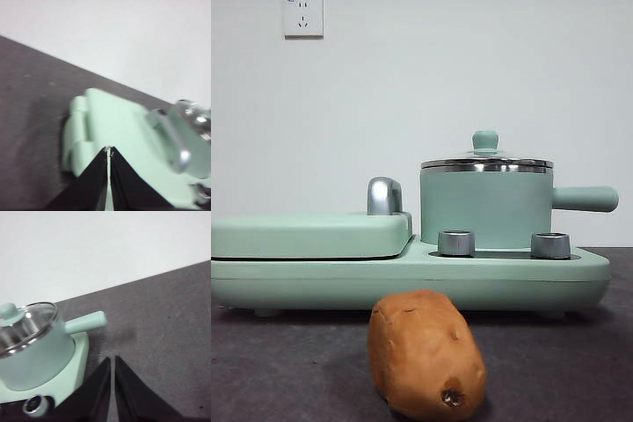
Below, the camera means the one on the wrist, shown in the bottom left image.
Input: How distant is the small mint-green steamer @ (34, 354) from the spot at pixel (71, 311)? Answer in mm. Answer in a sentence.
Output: Measured in 3D, the distance from the spot at pixel (71, 311) to the small mint-green steamer @ (34, 354) is 374 millimetres.
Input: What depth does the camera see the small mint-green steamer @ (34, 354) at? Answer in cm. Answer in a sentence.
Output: The small mint-green steamer @ (34, 354) sits 32.9 centimetres from the camera.
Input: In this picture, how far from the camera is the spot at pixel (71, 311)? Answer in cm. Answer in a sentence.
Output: The spot at pixel (71, 311) is at a depth of 69.5 centimetres.
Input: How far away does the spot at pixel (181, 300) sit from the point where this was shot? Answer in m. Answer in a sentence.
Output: In camera coordinates, the spot at pixel (181, 300) has a depth of 0.538 metres.
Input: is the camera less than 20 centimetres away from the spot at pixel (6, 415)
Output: No
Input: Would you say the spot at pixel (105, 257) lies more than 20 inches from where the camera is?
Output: Yes
